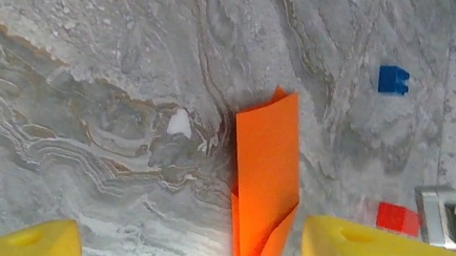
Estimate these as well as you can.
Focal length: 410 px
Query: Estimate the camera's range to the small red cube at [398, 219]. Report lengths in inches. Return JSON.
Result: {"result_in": 18.9}
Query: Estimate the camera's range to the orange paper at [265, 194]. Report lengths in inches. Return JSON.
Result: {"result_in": 12.7}
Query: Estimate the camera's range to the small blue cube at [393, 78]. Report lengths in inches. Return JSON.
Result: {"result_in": 18.7}
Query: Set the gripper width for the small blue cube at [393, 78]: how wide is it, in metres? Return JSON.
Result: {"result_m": 0.034}
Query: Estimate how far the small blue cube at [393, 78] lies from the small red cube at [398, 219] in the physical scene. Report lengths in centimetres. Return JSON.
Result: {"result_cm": 16.6}
